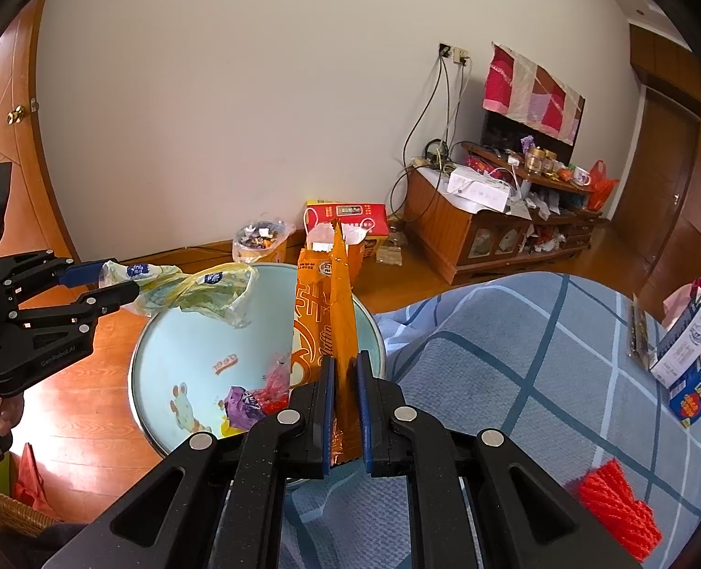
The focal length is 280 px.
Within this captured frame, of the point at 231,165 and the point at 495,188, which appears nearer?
the point at 495,188

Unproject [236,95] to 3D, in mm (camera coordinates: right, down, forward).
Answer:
(-442, -749, 876)

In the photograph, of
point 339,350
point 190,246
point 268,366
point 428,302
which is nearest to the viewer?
point 339,350

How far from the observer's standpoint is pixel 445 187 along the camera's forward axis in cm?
109.6

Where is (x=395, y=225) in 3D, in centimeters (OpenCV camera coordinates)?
(24.0, -31.8, 149.7)

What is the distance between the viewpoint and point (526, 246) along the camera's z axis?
128.6 cm

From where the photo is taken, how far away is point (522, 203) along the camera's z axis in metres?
1.064

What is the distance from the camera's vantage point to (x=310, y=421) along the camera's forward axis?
7.5 cm

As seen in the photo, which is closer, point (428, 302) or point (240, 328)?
point (240, 328)

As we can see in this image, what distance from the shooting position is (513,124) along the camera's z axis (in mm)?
1118

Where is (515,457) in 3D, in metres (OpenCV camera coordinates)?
(0.042, 0.043, 0.053)

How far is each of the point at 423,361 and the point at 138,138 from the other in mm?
1275

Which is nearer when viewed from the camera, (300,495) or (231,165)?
(300,495)

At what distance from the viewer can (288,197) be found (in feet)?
4.071

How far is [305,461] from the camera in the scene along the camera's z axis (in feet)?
0.199

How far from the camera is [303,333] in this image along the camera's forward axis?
139 mm

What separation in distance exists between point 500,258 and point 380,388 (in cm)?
138.8

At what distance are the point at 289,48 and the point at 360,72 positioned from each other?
0.317 meters

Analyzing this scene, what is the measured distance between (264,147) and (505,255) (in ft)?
4.031

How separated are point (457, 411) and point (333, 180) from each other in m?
1.237

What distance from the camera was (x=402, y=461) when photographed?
62 millimetres

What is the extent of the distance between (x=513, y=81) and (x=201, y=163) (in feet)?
4.865

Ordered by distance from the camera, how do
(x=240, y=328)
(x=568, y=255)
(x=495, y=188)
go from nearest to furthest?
(x=240, y=328)
(x=495, y=188)
(x=568, y=255)
